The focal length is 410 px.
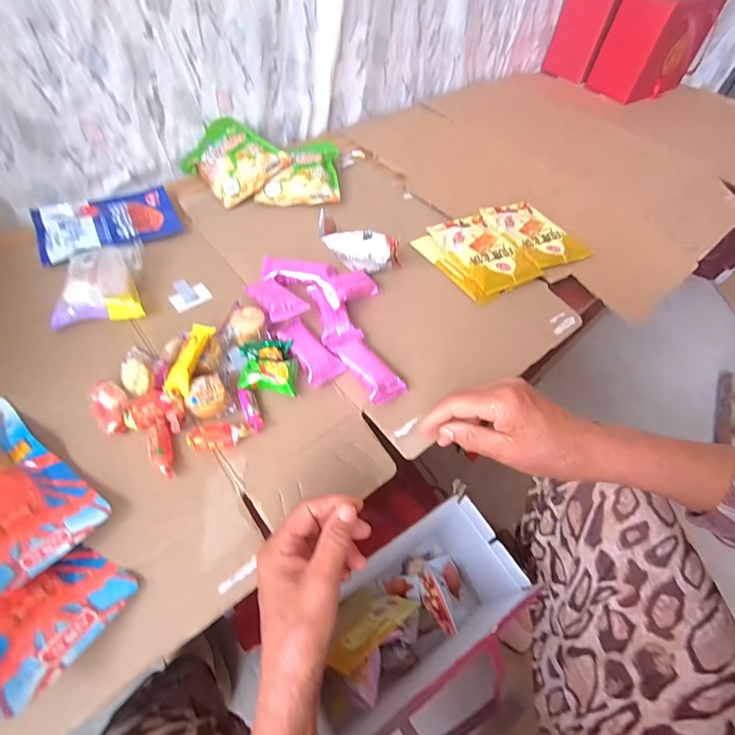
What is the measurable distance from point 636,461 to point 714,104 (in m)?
1.350

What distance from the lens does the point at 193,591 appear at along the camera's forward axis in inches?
13.29

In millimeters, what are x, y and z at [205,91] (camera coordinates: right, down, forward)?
(-254, -432, 639)

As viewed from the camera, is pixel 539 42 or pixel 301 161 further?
pixel 539 42

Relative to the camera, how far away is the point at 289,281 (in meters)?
0.526

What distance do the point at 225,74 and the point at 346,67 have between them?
23.3 cm

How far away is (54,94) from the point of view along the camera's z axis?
0.529m

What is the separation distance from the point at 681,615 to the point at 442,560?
343 millimetres

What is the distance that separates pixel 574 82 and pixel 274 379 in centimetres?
118.2

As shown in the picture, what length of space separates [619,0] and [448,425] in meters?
1.163

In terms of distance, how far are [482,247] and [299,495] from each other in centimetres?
42.0

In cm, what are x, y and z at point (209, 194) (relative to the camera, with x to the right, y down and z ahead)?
(-24.8, -27.0, 64.0)

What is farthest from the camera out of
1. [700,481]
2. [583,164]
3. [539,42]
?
[539,42]

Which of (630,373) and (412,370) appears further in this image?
(630,373)

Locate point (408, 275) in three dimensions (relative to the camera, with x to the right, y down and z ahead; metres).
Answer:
(0.055, -0.125, 0.555)

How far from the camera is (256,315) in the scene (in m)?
0.483

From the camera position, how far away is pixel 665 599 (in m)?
0.357

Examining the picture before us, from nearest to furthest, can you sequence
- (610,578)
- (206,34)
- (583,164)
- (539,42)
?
(610,578) < (206,34) < (583,164) < (539,42)

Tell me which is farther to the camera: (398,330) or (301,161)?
(301,161)

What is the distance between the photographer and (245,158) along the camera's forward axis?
2.105 feet

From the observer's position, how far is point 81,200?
0.606 meters

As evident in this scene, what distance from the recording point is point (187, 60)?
1.965ft

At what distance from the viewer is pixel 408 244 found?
59.1 cm
